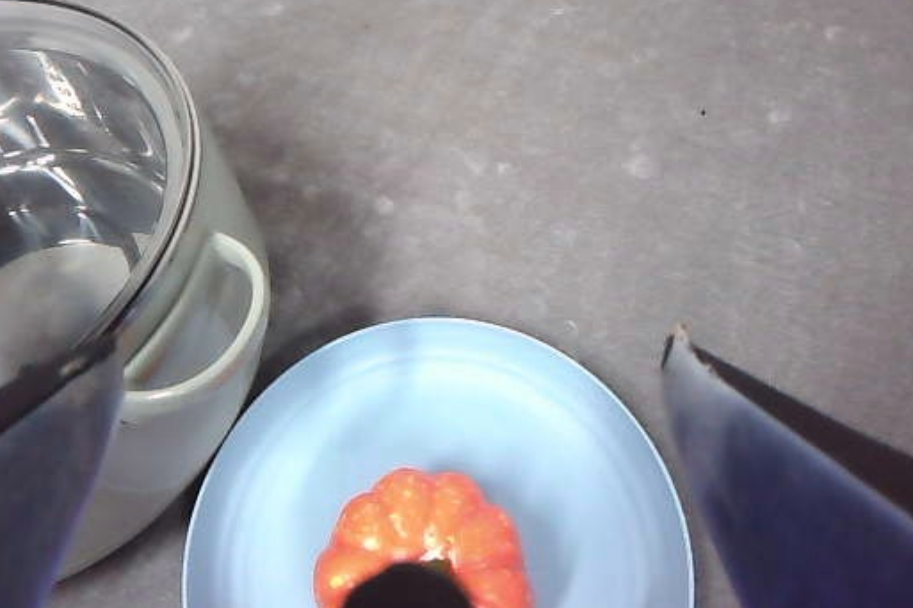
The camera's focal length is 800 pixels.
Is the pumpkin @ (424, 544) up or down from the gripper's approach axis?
down
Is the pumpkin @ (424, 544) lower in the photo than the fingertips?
yes
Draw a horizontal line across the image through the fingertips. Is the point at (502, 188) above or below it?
above
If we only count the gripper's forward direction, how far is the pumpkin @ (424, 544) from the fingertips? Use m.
0.107
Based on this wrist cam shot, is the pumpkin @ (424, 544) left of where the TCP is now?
no
